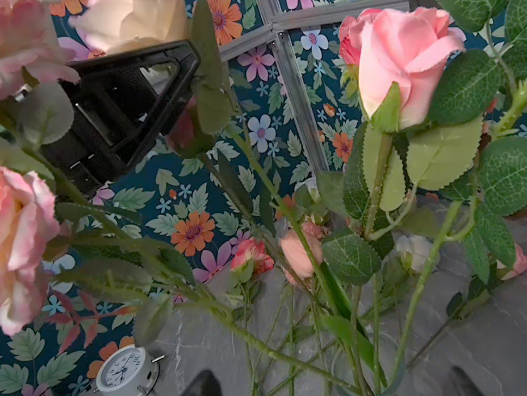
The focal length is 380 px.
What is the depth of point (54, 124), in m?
0.162
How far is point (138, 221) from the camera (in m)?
0.365
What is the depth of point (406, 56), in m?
0.169
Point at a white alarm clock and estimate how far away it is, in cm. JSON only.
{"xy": [125, 377], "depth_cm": 62.6}
